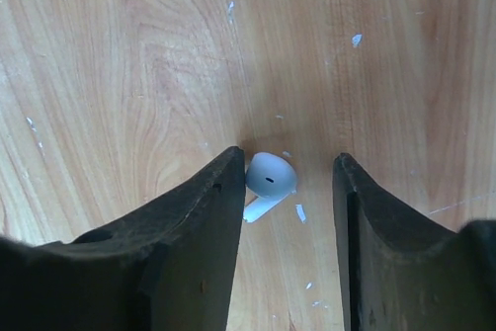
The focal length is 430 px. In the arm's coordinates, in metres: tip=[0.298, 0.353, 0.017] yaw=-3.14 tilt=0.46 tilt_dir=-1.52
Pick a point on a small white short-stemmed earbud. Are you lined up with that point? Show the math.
Small white short-stemmed earbud: pixel (272, 176)
Spot straight below the gripper: (287, 155)
Gap right in the picture ≈ -0.006 m
Gap up in the picture ≈ -0.008 m
Picture right, in the arm's axes = (cos(yaw), sin(yaw)) = (cos(-3.14), sin(-3.14)) = (-1.000, -0.002)
Picture up, in the arm's axes = (-sin(yaw), cos(yaw)) = (0.002, -1.000)
Move = gap right * picture right + gap up * picture up = -0.006 * (-1.000, -0.002) + (-0.008) * (0.002, -1.000) = (0.006, 0.008) m
Target = tip + move = (0.298, 0.353) + (0.006, 0.008) = (0.304, 0.361) m
Length of the move = sqrt(0.006^2 + 0.008^2) = 0.010 m
Lined up (within 0.02 m)? 0.010 < 0.02, so yes
